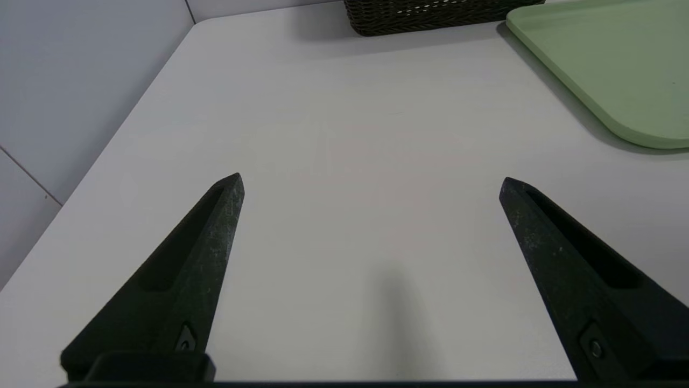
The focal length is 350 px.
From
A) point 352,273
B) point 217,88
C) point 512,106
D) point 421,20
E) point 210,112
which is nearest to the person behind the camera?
point 352,273

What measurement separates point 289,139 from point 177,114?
140 mm

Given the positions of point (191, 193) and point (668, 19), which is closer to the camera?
point (191, 193)

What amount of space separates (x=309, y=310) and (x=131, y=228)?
5.93 inches

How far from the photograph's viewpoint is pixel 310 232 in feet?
0.735

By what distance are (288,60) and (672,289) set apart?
39.2 cm

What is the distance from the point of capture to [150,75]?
1.407 feet

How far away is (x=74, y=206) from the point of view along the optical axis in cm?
27.1

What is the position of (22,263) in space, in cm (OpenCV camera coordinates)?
(-21.9, 4.6, 23.4)

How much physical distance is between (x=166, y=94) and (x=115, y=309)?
1.247 ft

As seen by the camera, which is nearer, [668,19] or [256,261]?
[256,261]

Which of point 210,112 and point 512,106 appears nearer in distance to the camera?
point 512,106

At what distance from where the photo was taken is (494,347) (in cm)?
16.3

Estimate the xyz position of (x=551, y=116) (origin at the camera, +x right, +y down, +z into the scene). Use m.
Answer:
(0.168, -0.065, 0.279)

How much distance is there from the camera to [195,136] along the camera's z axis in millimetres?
320

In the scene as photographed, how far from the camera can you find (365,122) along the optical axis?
0.998ft

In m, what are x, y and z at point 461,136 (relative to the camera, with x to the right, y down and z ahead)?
(0.093, -0.047, 0.276)

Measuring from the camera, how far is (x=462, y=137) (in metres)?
0.274

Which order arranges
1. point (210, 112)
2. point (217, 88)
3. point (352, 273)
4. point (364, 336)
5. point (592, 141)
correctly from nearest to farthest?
point (364, 336), point (352, 273), point (592, 141), point (210, 112), point (217, 88)

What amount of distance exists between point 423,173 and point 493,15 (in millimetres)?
287

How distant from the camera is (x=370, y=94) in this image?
0.335 metres

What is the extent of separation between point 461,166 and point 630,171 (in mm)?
109

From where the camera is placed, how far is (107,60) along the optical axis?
1.154 ft
